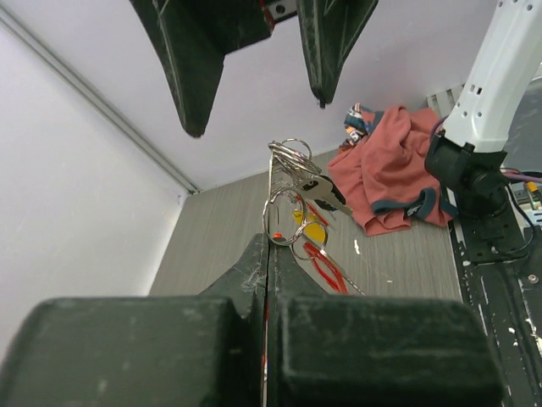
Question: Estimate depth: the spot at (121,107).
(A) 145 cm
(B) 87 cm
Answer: B

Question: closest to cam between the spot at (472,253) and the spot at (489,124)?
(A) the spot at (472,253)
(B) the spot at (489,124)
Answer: B

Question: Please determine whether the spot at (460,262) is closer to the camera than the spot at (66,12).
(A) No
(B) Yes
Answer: B

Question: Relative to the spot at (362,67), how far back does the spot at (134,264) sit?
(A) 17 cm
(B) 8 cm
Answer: A

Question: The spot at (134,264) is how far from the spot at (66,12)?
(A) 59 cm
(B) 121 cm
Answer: A

